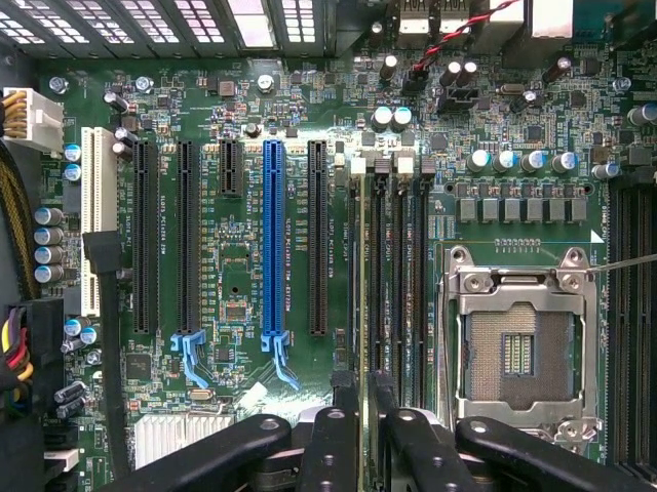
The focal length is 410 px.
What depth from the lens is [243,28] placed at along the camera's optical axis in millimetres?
172

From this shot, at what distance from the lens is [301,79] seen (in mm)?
195

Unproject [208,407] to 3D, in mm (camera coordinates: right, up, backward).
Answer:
(-58, -76, -196)

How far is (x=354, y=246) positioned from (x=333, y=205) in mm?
22

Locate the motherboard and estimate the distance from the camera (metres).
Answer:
(237, 265), 0.196 metres

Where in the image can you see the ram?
[360,287]

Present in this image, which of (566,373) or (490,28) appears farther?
(566,373)

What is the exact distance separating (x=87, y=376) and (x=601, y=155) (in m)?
0.273

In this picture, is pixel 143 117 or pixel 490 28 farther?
pixel 143 117

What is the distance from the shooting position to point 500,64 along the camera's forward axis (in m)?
0.194

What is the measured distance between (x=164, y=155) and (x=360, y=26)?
11.2 centimetres

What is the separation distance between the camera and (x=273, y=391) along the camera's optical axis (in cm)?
19.6

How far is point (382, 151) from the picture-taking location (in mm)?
192

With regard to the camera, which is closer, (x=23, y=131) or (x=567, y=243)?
(x=23, y=131)

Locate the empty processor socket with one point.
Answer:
(516,350)

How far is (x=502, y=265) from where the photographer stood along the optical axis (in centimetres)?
19.4

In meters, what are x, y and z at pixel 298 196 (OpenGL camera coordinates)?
(-0.014, 0.026, -0.195)

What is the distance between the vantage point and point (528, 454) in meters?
0.085

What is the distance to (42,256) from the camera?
18.9 centimetres

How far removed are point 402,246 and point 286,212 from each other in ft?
0.190
